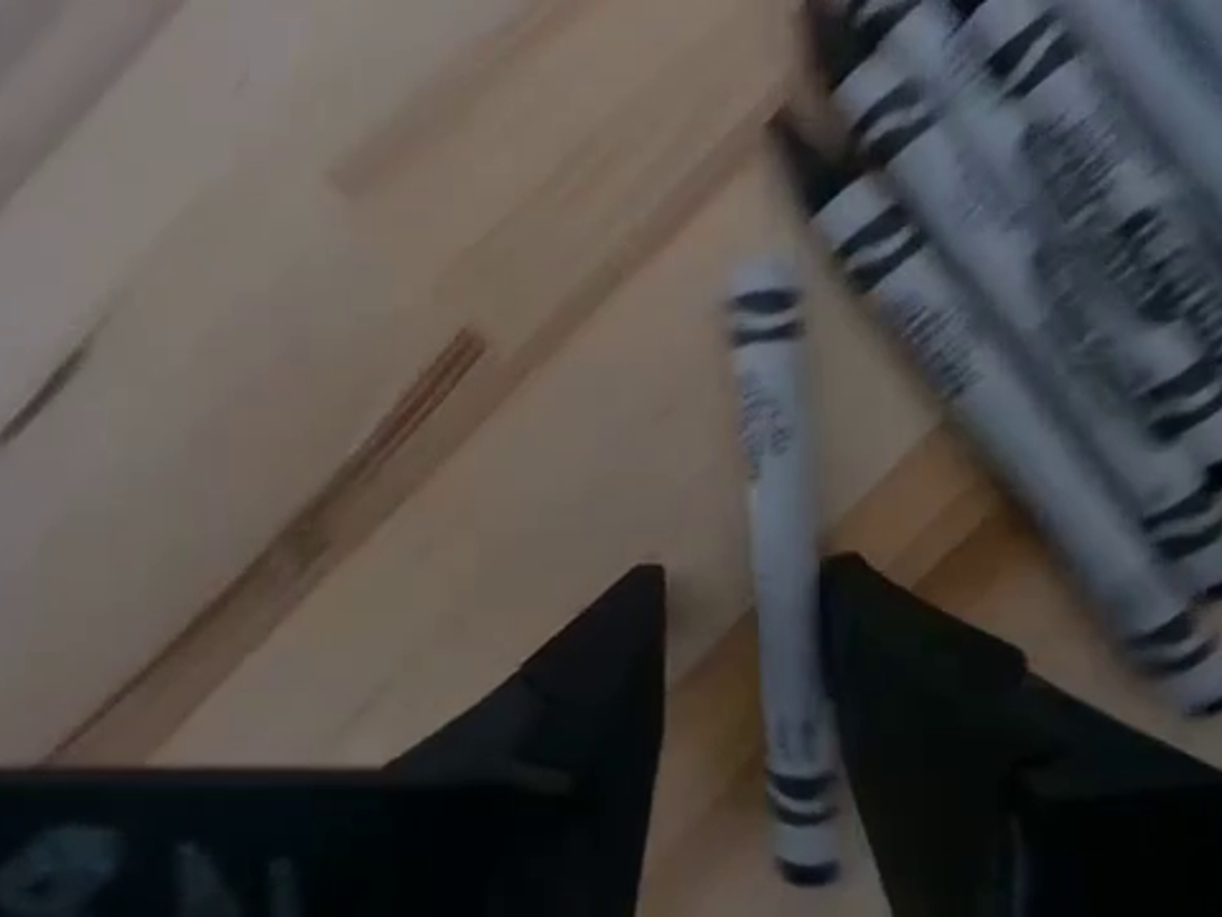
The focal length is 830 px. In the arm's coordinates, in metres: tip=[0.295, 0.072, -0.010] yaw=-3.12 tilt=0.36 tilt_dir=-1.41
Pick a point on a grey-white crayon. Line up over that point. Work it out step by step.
Grey-white crayon: pixel (765, 296)
Going straight down, the gripper lands at: (758, 610)
Gap right in the picture ≈ 0.001 m
Gap up in the picture ≈ 0.041 m
Picture right, in the arm's axes = (cos(yaw), sin(yaw)) = (cos(-3.12), sin(-3.12)) = (-1.000, -0.022)
Picture up, in the arm's axes = (-sin(yaw), cos(yaw)) = (0.022, -1.000)
Move = gap right × picture right + gap up × picture up = 0.001 × (-1.000, -0.022) + 0.041 × (0.022, -1.000) = (0.000, -0.041) m
Target = tip + move = (0.295, 0.072) + (0.000, -0.041) = (0.295, 0.031) m
Length of the move = √(0.000² + (-0.041)²) = 0.041 m
Lined up before moving (within 0.02 m)? 0.041 ≥ 0.02, so no
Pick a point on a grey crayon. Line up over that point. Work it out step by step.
Grey crayon: pixel (899, 278)
Going straight down, the gripper lands at: (758, 610)
Gap right in the picture ≈ 0.018 m
Gap up in the picture ≈ 0.043 m
Picture right, in the arm's axes = (cos(yaw), sin(yaw)) = (cos(-3.12), sin(-3.12)) = (-1.000, -0.022)
Picture up, in the arm's axes = (-sin(yaw), cos(yaw)) = (0.022, -1.000)
Move = gap right × picture right + gap up × picture up = 0.018 × (-1.000, -0.022) + 0.043 × (0.022, -1.000) = (-0.017, -0.043) m
Target = tip + move = (0.295, 0.072) + (-0.017, -0.043) = (0.278, 0.029) m
Length of the move = √((-0.017)² + (-0.043)²) = 0.046 m
Lined up before moving (within 0.02 m)? 0.046 ≥ 0.02, so no
